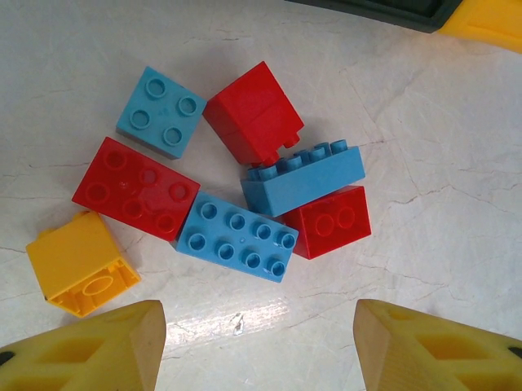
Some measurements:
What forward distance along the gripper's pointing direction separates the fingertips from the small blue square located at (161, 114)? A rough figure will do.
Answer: 8 cm
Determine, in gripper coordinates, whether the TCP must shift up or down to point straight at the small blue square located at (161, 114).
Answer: Up
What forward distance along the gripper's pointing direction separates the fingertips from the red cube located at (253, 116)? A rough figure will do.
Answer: 9 cm
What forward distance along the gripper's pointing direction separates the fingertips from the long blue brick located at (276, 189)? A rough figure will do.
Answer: 8 cm
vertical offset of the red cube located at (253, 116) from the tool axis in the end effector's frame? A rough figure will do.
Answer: Up by 4 cm
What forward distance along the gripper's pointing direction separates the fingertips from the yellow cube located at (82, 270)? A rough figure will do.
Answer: 4 cm
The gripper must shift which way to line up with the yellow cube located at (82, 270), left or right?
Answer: Left
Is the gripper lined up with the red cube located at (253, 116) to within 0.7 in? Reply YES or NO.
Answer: NO
